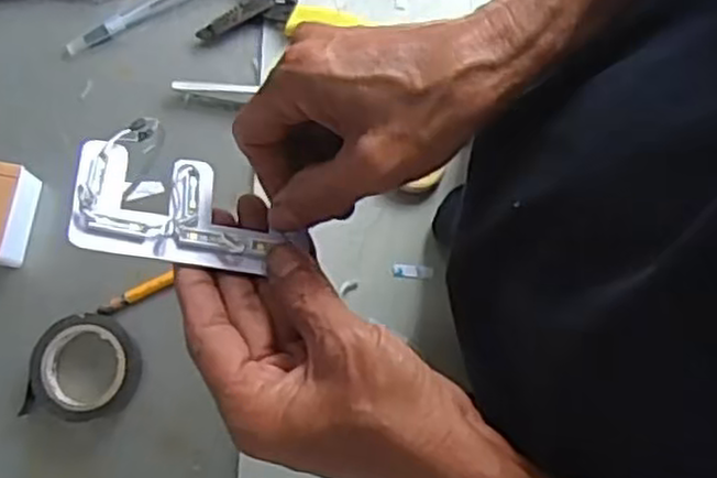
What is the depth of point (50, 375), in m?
0.46
